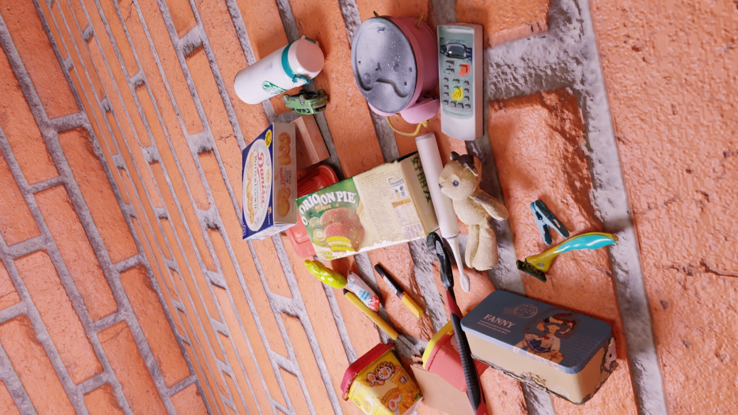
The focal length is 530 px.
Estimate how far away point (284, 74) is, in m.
0.849
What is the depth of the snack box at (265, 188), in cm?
96.0
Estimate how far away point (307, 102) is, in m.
0.857
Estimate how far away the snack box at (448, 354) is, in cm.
76.6
